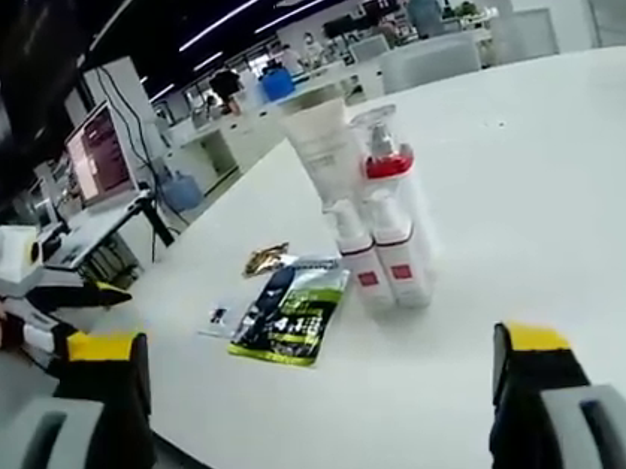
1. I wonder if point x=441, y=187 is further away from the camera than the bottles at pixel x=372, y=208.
Yes
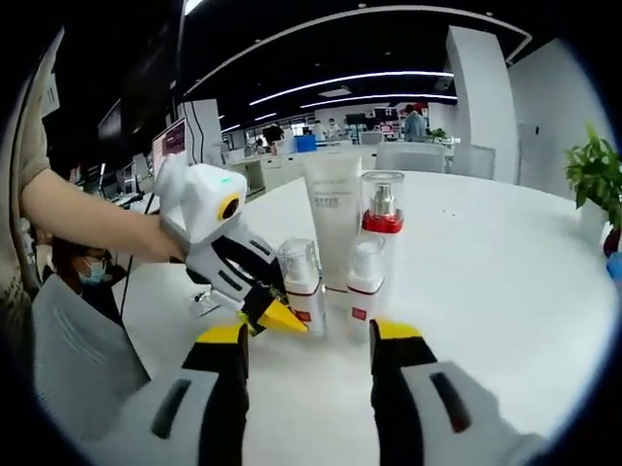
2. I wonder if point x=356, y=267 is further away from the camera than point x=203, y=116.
No
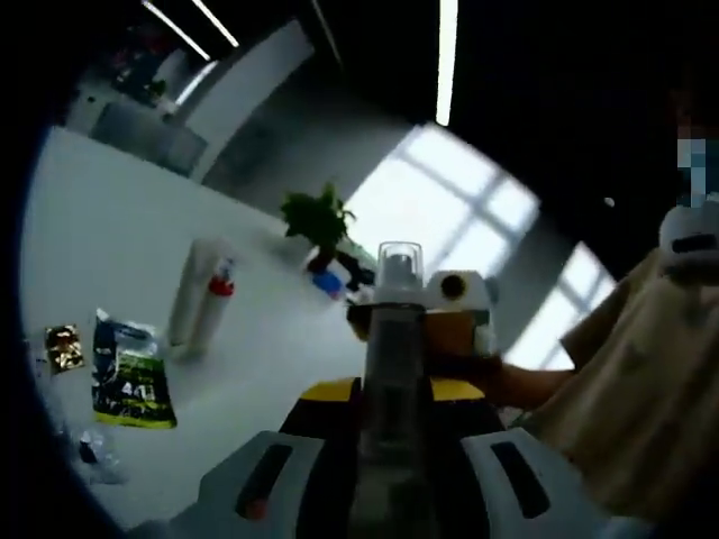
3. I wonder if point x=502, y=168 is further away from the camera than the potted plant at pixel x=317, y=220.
Yes
